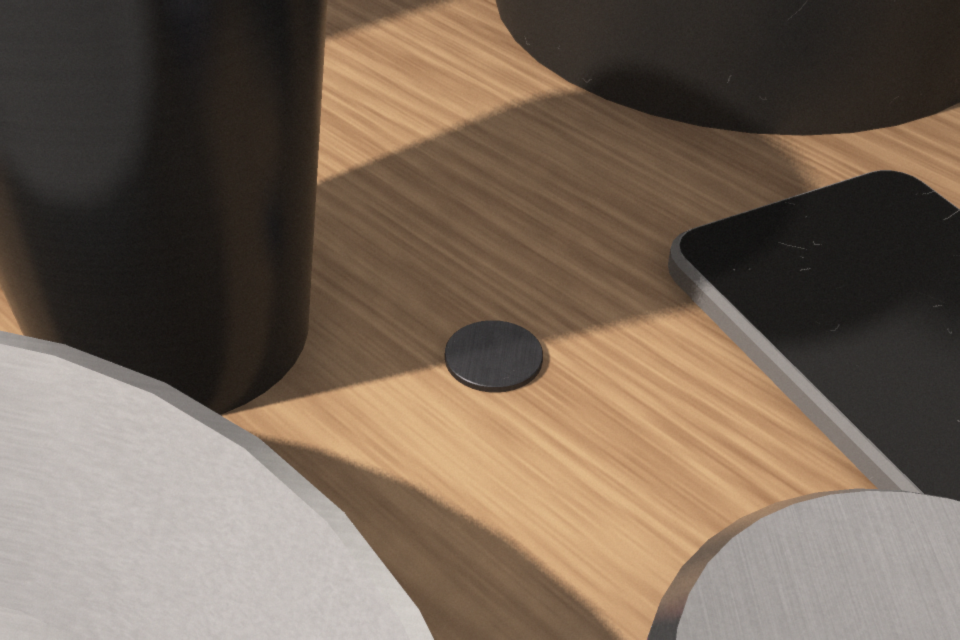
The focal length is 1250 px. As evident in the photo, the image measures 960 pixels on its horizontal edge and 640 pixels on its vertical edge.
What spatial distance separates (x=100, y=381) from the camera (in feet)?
0.684

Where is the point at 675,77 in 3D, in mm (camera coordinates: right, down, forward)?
(54, -67, 346)

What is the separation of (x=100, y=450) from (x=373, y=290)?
0.322 ft

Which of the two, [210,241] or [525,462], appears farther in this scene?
[525,462]

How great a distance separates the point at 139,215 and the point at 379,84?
0.523 ft

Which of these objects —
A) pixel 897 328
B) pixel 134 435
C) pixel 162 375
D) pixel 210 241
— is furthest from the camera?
pixel 897 328

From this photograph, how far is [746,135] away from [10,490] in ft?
0.722

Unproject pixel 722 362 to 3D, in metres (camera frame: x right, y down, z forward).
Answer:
(0.054, 0.009, 0.279)

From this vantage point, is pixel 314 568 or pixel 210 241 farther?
pixel 210 241

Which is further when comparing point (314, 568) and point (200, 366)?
point (200, 366)

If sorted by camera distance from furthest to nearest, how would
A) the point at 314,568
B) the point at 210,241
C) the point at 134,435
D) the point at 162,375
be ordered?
the point at 162,375 → the point at 210,241 → the point at 134,435 → the point at 314,568

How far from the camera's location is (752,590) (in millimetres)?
190

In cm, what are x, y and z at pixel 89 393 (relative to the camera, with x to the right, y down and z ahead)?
(-6.5, 1.2, 21.0)

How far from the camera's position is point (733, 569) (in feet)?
0.632

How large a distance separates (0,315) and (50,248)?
0.233 feet

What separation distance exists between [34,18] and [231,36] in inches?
1.20

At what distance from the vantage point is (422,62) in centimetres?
37.7

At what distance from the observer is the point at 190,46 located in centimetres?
19.8

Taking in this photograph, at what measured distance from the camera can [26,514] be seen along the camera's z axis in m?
0.218

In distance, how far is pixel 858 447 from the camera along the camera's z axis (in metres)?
0.252

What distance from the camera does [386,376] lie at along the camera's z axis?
0.899 feet

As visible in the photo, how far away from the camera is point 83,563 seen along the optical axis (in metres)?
0.215

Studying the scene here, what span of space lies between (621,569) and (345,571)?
72mm
